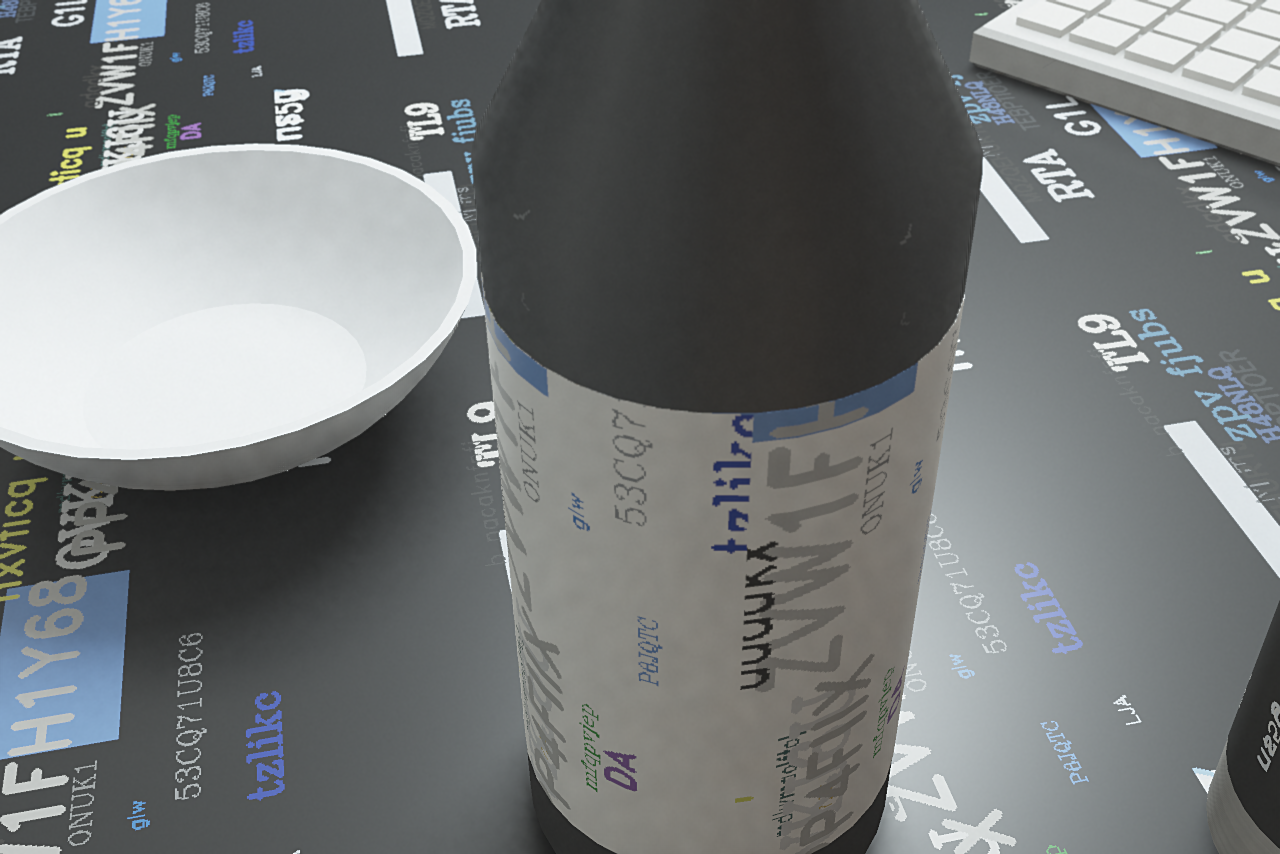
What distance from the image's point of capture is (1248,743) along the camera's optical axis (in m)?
0.243

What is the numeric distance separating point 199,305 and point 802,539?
0.771 ft

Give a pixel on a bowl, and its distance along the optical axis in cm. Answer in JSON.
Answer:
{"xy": [220, 312], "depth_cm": 37.8}

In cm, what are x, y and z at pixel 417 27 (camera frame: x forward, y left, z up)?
(51.6, 7.7, 13.9)

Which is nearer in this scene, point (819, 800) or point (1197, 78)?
point (819, 800)

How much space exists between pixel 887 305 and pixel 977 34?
13.26 inches

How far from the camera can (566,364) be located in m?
0.181

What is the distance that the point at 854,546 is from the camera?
0.197 m

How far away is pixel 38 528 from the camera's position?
0.323 meters

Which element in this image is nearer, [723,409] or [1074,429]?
[723,409]

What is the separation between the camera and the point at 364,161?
0.377m

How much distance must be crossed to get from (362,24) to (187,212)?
16.2 cm

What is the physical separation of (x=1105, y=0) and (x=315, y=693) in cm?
35.2

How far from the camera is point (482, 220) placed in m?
0.185

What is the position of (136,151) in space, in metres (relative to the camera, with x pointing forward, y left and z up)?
(0.451, 0.153, 0.084)

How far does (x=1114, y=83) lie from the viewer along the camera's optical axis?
17.97 inches

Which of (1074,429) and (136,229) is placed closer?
(1074,429)

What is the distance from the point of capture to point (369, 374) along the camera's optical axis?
35.7 cm
